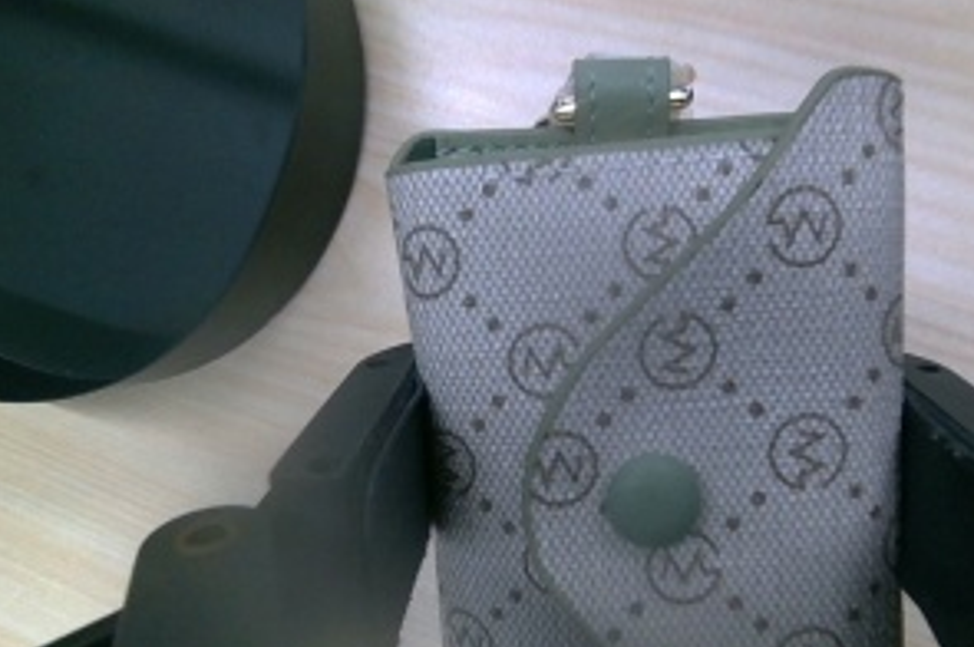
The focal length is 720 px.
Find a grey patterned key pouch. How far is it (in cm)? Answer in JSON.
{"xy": [652, 255], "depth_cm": 7.7}
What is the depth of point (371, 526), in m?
0.07
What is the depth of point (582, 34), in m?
0.17
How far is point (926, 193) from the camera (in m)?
0.16
